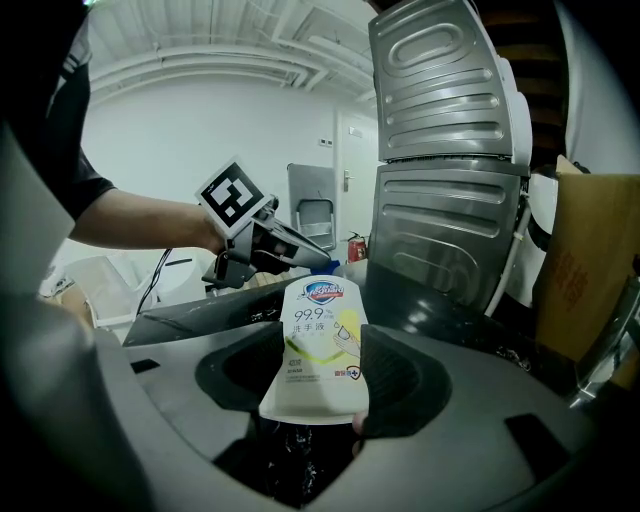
Guess how far the point at column 246, row 158 is from the lens. Roughly is fine. Answer in a sentence.
=> The point at column 246, row 158 appears at a camera distance of 1.40 m.
Give me the depth of the point at column 379, row 266. Roughly is fine. Answer in a sentence.
=> The estimated depth of the point at column 379, row 266 from the camera is 0.36 m.
Ranking the point at column 240, row 189 and the point at column 377, row 146 by distance from the camera, which comes out farther? Answer in a sentence.
=> For the point at column 240, row 189 versus the point at column 377, row 146, the deeper object is the point at column 377, row 146.
Which sits in front relative to the camera, the point at column 400, row 240 or the point at column 415, row 150? Answer in a sentence.
=> Of the point at column 400, row 240 and the point at column 415, row 150, the shallower in depth is the point at column 415, row 150.
